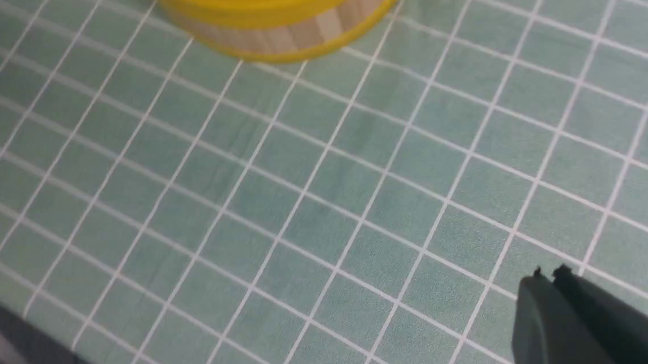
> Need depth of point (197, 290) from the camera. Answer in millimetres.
384 millimetres.
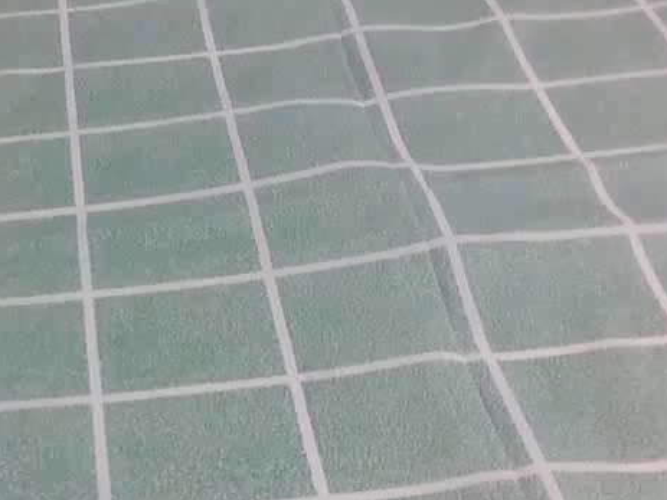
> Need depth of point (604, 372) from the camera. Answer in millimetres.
317 millimetres.
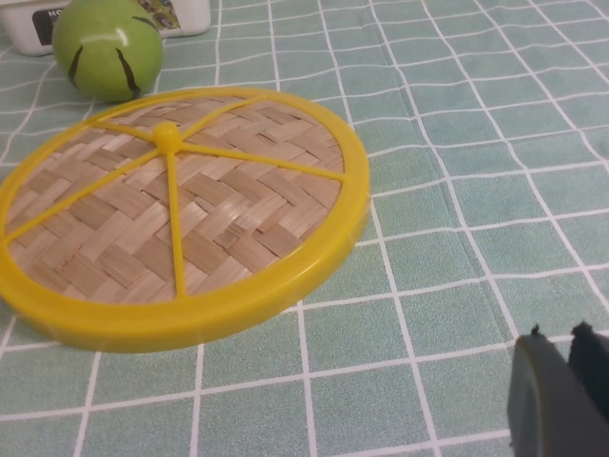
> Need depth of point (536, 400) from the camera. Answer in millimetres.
93 millimetres.
